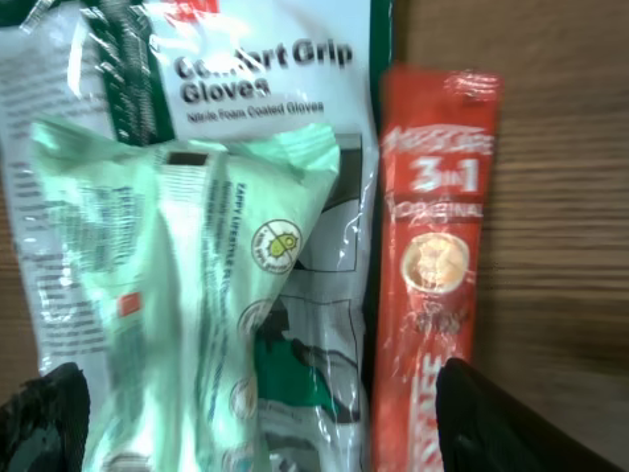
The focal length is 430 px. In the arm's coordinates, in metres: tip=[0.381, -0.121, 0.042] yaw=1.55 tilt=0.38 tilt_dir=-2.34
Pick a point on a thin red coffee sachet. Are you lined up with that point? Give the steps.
Thin red coffee sachet: pixel (440, 103)
Spot straight below the gripper: (302, 325)
Error right in the image: about 0.034 m
Error up in the image: about 0.064 m
Image right, in the arm's axes = (cos(yaw), sin(yaw)) = (cos(1.55), sin(1.55)) = (0.021, 1.000)
Image up, in the arm's axes = (-sin(yaw), cos(yaw)) = (-1.000, 0.021)
Move = error right * image right + error up * image up = 0.034 * (0.021, 1.000) + 0.064 * (-1.000, 0.021) = (-0.063, 0.035) m
Goal = tip + move = (0.381, -0.121) + (-0.063, 0.035) = (0.318, -0.086) m
Length of the move = sqrt((-0.063)^2 + 0.035^2) = 0.072 m
Lined up (within 0.02 m)? 0.072 >= 0.02, so no
